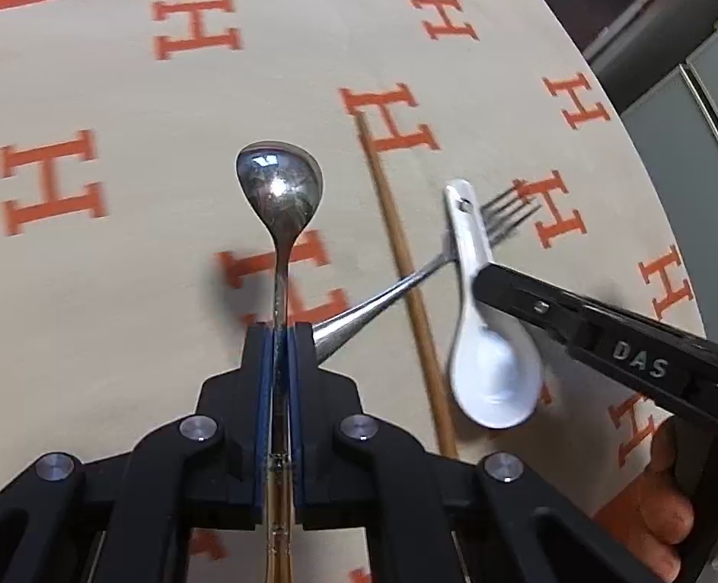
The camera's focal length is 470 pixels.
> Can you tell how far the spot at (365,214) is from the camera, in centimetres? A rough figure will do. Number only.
22
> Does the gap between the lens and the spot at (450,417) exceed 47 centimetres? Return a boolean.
false
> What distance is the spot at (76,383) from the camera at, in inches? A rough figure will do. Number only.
6
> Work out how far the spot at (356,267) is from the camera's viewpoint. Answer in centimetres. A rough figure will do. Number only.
21
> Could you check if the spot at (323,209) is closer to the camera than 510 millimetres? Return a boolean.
true
